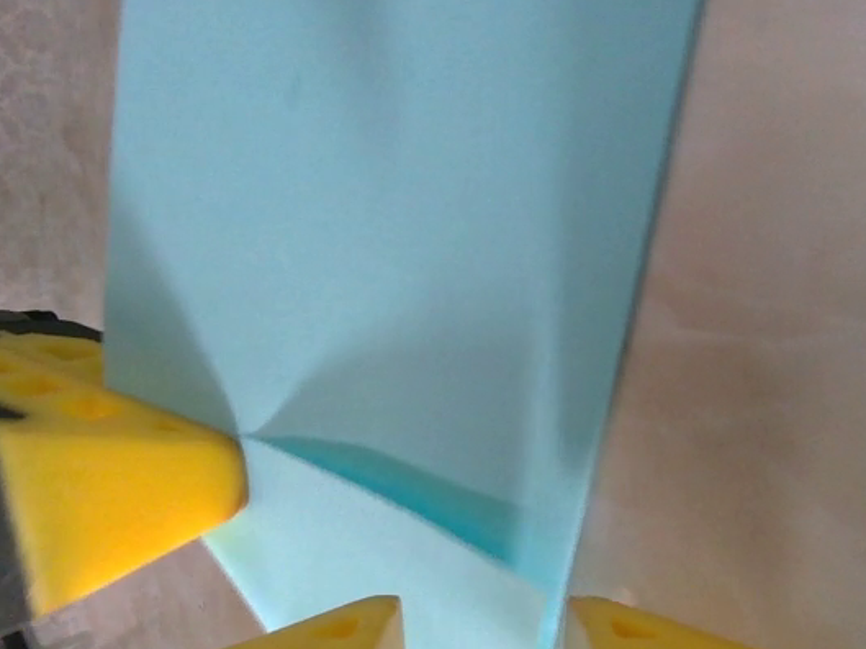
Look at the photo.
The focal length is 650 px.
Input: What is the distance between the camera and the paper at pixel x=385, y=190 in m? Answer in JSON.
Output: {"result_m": 0.11}
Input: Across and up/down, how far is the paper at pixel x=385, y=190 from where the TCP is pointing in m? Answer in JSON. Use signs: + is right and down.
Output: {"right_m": -0.02, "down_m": -0.05}
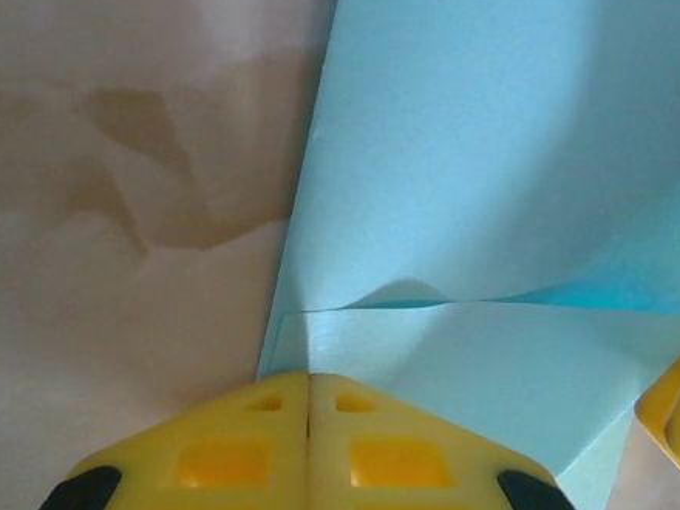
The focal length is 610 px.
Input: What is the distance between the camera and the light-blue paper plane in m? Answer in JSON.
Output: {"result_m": 0.11}
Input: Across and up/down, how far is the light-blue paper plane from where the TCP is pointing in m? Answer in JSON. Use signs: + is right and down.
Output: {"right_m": 0.03, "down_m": -0.01}
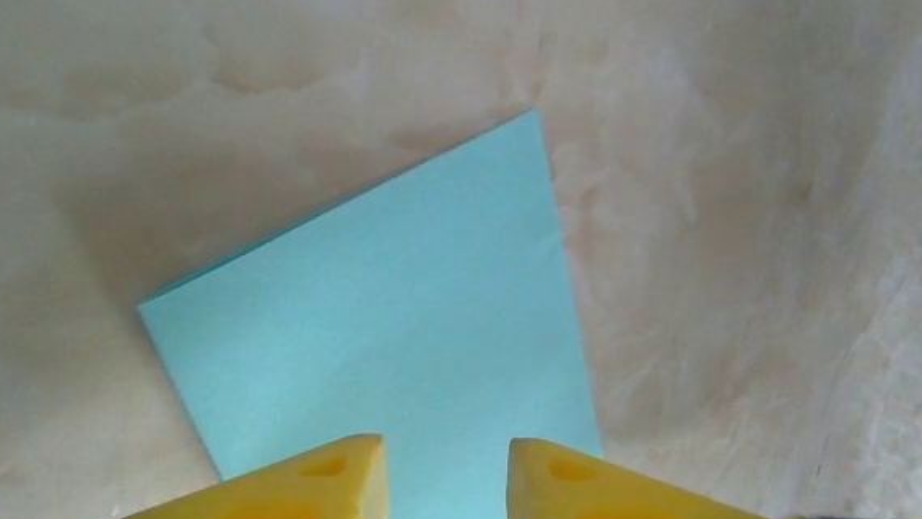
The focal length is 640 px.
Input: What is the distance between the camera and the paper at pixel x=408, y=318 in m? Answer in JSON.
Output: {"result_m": 0.14}
